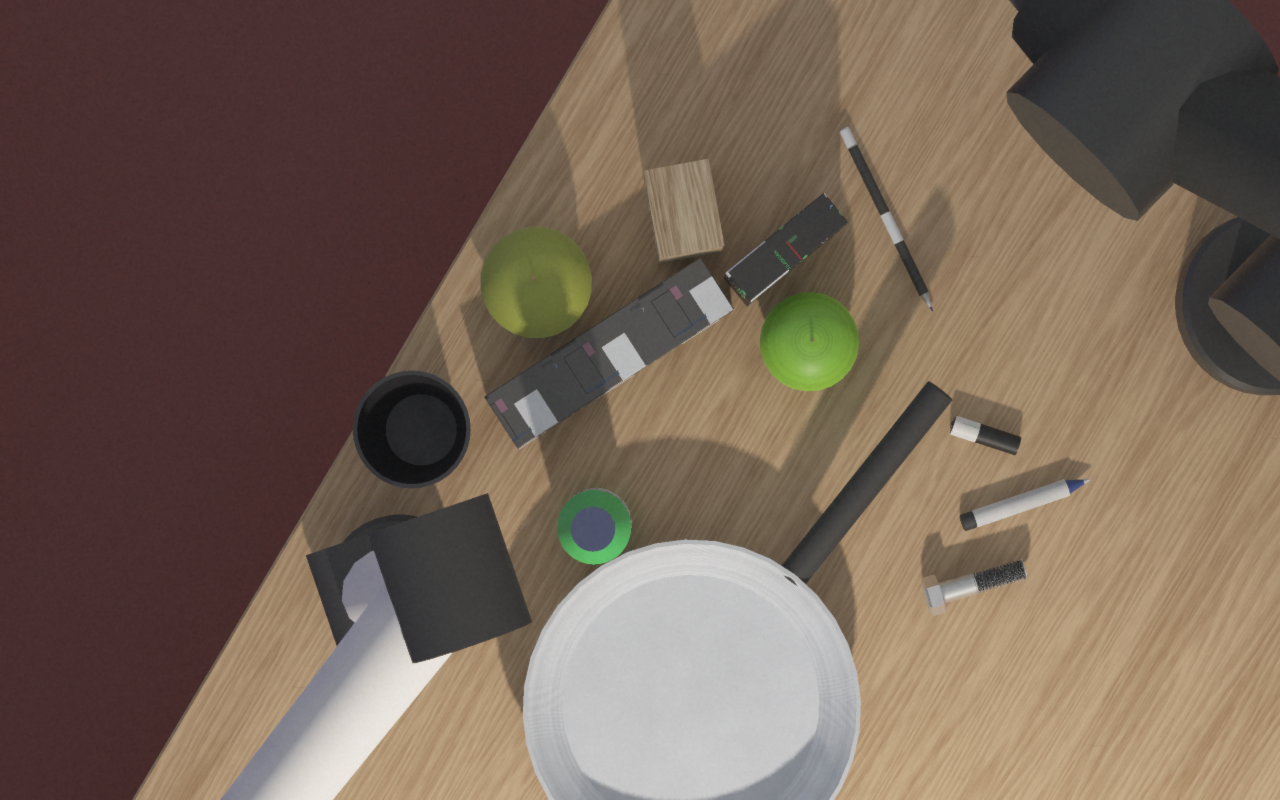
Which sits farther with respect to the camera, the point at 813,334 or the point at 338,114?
the point at 338,114

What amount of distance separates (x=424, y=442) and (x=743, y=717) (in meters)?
0.305

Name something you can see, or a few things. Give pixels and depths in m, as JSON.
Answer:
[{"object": "block", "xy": [683, 210], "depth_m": 1.967}, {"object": "box", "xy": [785, 249], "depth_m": 1.955}]

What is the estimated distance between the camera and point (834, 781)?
78.03 inches

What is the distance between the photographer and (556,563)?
6.641ft

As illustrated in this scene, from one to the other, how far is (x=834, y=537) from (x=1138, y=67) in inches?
22.39

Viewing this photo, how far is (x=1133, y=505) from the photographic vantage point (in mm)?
2025

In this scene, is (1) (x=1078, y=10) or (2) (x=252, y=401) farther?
(2) (x=252, y=401)

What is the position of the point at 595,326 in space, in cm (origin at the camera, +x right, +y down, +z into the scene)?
(-3.2, -5.2, 198.9)

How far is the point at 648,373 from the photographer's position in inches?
79.77

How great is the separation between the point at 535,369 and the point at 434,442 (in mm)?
97

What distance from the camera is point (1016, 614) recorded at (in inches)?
79.67

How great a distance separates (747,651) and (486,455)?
23.7cm

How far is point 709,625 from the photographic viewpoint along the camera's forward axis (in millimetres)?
2019

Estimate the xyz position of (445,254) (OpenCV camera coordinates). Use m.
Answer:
(-0.184, -0.138, 2.639)

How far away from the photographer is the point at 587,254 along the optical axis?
2027 mm

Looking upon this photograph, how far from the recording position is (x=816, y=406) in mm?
2026

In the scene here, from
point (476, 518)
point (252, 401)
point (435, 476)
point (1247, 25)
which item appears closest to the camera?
point (1247, 25)
